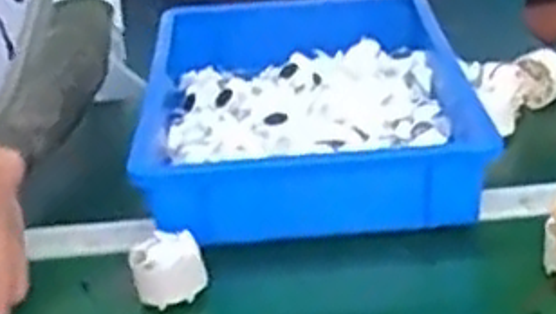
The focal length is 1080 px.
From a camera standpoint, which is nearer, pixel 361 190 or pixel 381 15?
pixel 361 190

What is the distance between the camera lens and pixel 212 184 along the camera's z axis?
83.5 centimetres

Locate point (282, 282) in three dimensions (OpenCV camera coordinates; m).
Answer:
(0.003, 0.097, 0.829)

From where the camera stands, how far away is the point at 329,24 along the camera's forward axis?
121.3cm

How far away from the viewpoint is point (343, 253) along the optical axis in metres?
0.849

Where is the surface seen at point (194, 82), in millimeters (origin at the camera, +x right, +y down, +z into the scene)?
(-84, -75, 1088)

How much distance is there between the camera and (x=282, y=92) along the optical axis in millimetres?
1014

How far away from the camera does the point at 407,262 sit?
32.88 inches

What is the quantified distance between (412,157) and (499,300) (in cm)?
13.2

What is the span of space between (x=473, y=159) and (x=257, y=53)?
1.372 ft

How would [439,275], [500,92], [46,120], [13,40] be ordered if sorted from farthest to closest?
[13,40], [500,92], [46,120], [439,275]

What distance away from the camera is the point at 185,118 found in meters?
1.025

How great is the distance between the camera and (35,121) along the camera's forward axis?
0.913m

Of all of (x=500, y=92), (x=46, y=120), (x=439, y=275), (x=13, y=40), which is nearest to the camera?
(x=439, y=275)

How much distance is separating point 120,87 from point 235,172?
39.6 cm

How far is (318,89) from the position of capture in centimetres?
102.3

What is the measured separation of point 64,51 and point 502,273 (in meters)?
0.476

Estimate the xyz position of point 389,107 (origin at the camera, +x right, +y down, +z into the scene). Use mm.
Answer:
(101, -45, 977)

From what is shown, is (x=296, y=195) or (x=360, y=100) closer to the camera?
(x=296, y=195)

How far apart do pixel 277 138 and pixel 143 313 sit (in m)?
0.199

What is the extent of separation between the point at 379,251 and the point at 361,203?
0.135 ft

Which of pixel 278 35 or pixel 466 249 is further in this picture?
pixel 278 35

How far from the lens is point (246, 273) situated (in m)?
0.835
